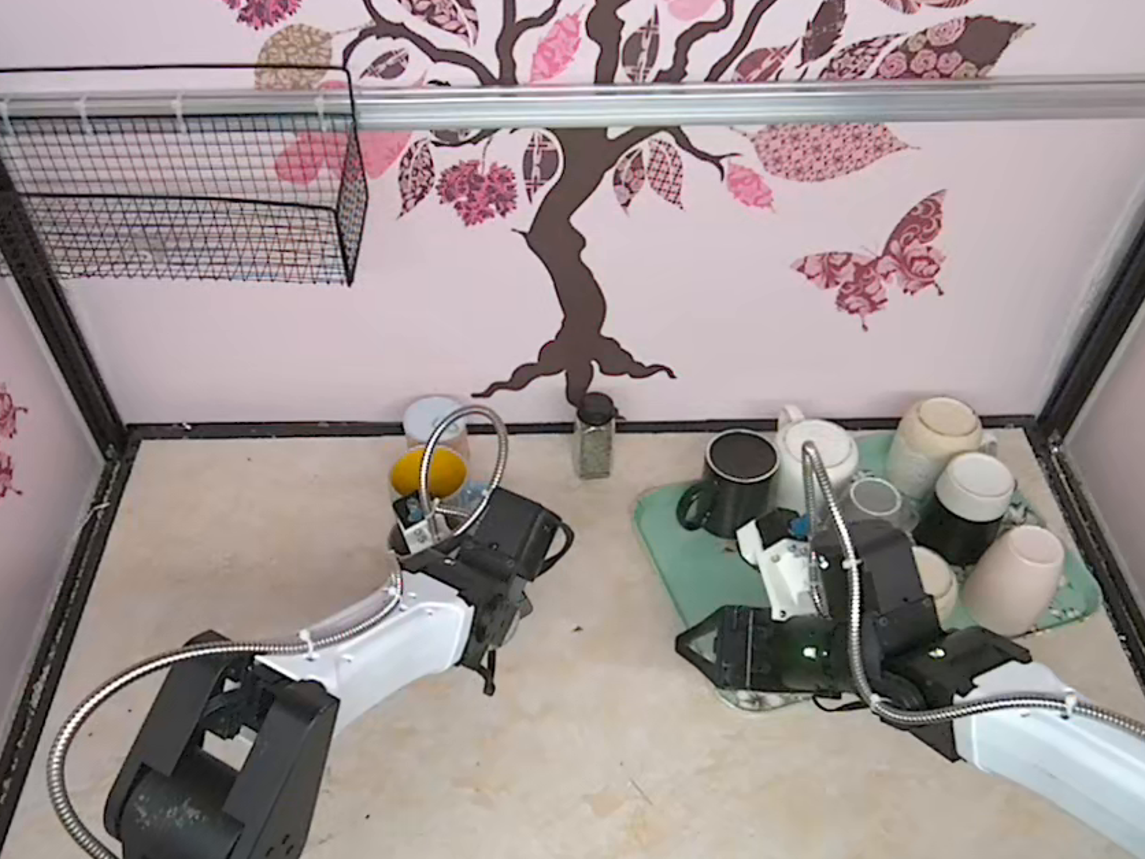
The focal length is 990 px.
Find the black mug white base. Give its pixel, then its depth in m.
(973, 495), 1.034 m
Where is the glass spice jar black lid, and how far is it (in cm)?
(596, 413), 112.9 cm
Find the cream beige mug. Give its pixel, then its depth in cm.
(938, 428), 110.6 cm
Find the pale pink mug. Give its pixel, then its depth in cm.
(1021, 580), 98.8 cm
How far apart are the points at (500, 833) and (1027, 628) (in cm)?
59.0
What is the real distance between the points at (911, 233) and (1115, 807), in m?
0.753
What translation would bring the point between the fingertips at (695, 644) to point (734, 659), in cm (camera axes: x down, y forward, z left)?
0.1, -8.7, -1.8
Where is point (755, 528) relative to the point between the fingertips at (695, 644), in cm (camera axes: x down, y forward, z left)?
-10.2, -5.2, -4.1
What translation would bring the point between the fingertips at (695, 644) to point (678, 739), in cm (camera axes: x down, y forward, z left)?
10.5, 10.3, 0.0
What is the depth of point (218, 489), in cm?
118.1
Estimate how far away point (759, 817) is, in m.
0.922
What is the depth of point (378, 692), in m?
0.614
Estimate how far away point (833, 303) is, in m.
1.170
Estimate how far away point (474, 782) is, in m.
0.943
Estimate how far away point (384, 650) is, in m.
0.604
